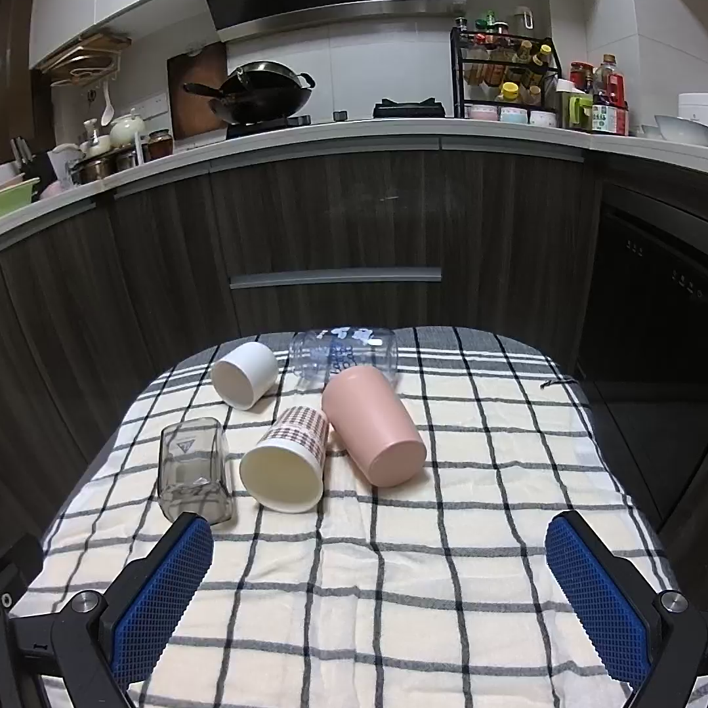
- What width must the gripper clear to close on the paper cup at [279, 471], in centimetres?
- Approx. 6.7 cm
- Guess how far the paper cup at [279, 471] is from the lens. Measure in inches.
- Approx. 12.9 in
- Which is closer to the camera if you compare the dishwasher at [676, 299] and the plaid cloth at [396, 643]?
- The plaid cloth
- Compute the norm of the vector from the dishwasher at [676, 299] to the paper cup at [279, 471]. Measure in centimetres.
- Approx. 68.3 cm
